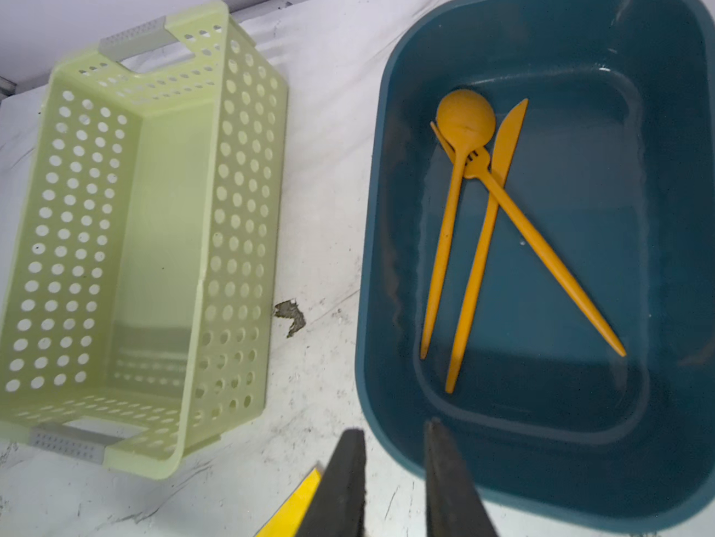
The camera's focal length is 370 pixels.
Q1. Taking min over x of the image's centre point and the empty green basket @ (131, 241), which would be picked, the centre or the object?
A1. The object.

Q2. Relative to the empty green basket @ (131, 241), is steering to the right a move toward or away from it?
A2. Away from.

